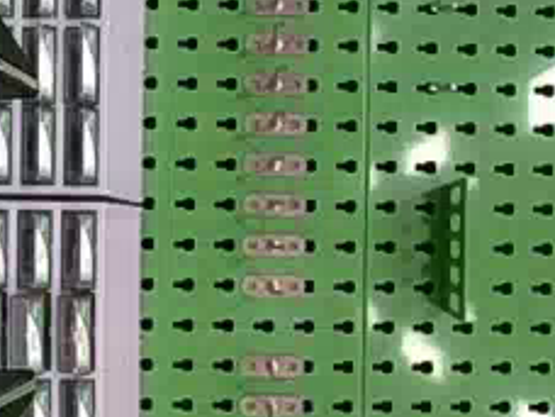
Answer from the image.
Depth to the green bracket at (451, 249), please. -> 617 millimetres.
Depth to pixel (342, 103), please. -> 662 millimetres.
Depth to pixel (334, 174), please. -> 657 millimetres.
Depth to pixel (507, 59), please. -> 669 millimetres.
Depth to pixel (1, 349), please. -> 477 millimetres.
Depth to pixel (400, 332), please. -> 649 millimetres.
